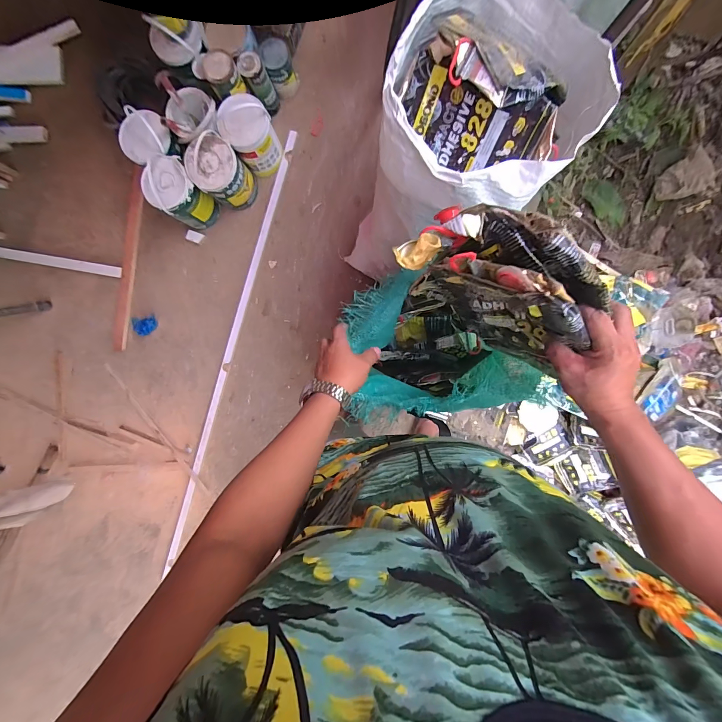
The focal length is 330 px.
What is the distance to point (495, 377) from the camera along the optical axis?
57.5cm

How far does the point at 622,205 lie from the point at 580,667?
1748mm

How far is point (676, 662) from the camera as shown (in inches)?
5.96

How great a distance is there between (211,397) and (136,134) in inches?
38.87

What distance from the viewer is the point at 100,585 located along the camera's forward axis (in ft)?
4.562

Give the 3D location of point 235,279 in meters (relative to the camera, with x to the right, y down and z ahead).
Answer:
(-0.512, -0.334, 1.365)

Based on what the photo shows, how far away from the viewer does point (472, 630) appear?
0.160 m

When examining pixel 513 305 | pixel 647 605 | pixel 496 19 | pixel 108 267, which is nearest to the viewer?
pixel 647 605

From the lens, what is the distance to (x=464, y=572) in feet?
0.683

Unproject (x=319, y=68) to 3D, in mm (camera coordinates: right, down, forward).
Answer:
(-167, -1162, 1329)

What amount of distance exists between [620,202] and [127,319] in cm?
209.4

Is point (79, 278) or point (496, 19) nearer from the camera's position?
point (496, 19)

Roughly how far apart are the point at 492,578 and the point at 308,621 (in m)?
0.109

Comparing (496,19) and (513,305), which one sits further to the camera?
(496,19)

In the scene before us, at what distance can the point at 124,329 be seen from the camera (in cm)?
139.4

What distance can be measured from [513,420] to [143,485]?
1624mm

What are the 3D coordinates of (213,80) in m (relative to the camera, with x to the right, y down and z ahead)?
(-0.481, -0.917, 1.091)

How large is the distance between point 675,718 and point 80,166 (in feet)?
7.100

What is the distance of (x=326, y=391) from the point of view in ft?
1.532

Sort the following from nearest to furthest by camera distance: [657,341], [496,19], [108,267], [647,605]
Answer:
1. [647,605]
2. [496,19]
3. [657,341]
4. [108,267]

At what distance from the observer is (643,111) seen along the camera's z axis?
1.237 metres

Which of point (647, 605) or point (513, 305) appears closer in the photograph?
point (647, 605)

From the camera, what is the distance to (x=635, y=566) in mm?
212
